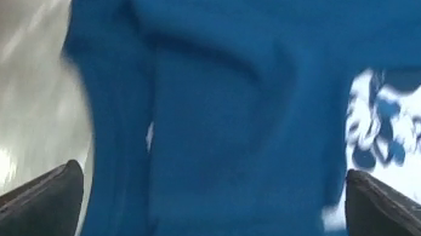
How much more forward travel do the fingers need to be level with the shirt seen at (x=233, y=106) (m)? Approx. 0.163 m
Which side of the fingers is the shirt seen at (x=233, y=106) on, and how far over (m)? 0.006 m to the right
